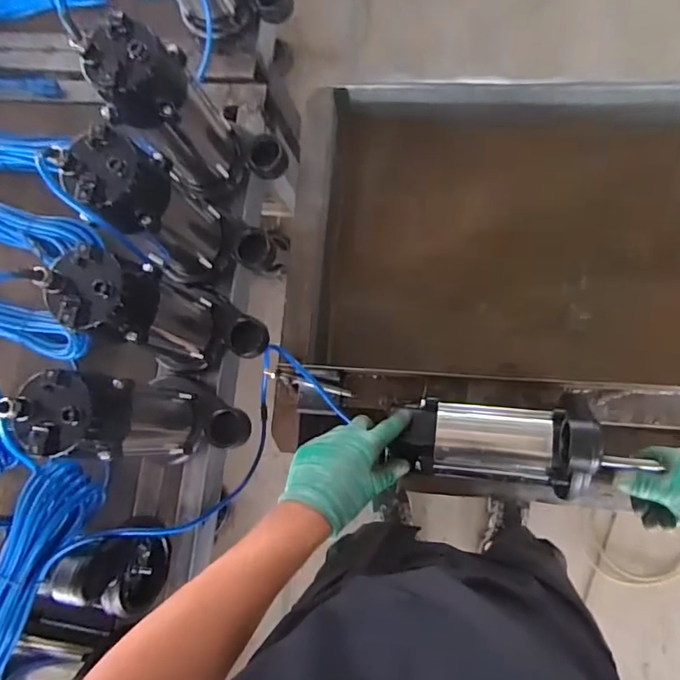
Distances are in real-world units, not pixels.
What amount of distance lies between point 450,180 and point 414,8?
119.1 centimetres

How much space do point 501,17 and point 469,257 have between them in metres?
1.30

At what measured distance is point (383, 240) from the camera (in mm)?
831

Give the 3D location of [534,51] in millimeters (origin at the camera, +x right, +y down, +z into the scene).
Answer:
(651, -935, 1676)

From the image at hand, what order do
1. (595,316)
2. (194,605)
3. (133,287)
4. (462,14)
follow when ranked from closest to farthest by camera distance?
(194,605), (133,287), (595,316), (462,14)

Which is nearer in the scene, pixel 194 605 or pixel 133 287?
pixel 194 605

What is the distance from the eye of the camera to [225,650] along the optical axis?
16.27 inches

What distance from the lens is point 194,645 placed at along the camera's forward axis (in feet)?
1.34

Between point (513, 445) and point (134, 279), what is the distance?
1.444ft

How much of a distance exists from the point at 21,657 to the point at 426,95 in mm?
922

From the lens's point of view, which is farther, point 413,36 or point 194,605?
point 413,36

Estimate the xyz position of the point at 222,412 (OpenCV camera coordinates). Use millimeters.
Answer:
(-149, 100, 678)

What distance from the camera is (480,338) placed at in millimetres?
840

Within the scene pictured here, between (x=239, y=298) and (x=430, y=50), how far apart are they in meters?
1.38

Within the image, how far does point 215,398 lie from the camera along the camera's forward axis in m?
0.71

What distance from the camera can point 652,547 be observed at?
1211mm

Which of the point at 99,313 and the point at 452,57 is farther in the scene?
the point at 452,57

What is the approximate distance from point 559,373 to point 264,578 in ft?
1.89

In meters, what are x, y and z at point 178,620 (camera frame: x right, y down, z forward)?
(-0.133, 0.237, 0.420)

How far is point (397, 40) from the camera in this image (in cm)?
170.3

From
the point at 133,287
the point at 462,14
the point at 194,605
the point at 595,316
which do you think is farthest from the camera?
the point at 462,14

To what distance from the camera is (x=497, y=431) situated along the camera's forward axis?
553mm

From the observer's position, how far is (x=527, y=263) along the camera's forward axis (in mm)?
817
